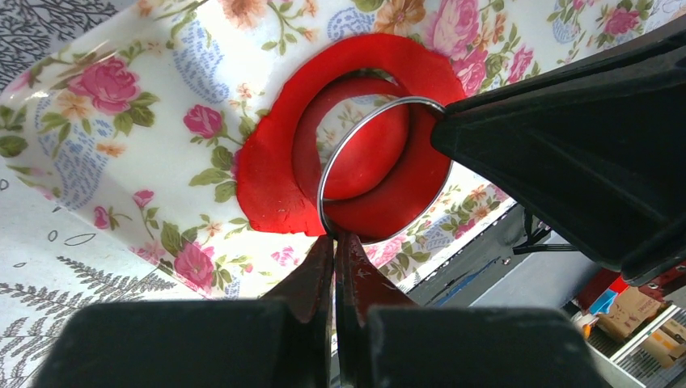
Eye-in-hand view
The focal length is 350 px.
The z-distance from the camera to the spot at (635,68) is 0.097 m.
The camera sees the spot at (544,258) at a depth of 0.434 m.
The distance separating the spot at (32,162) and the spot at (438,60) is roughly 0.161 m.
In the comparison between the spot at (295,261) and the spot at (32,162), the closer to the camera is the spot at (32,162).
The spot at (429,69) is at a depth of 0.162 m.
From the viewpoint of this photo, the spot at (64,300) is 0.142 m away.
From the lens, the spot at (438,60) is about 0.163 m away.
